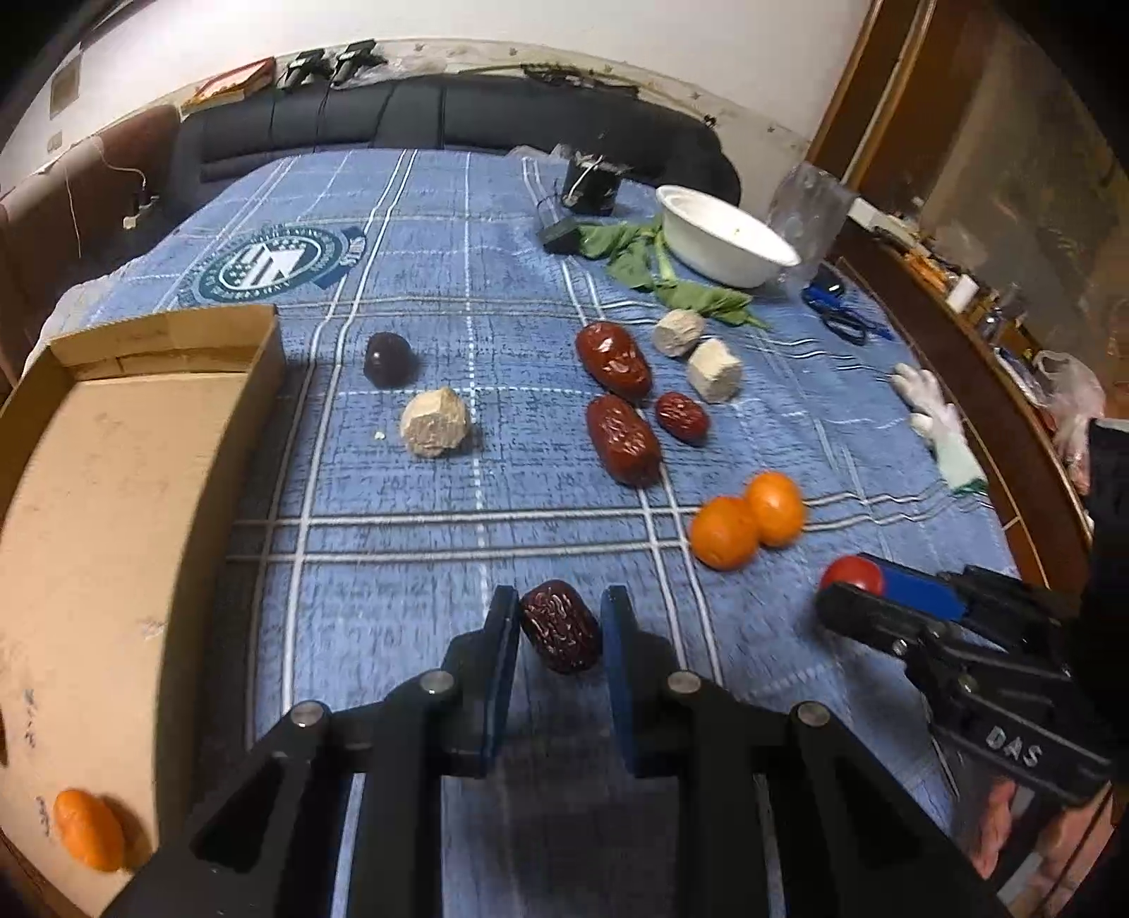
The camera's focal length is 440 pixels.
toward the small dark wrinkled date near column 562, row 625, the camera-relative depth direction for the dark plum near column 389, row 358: closer
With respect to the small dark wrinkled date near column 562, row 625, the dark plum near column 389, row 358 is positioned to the left in the frame.
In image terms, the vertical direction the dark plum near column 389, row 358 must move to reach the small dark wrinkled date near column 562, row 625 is down.
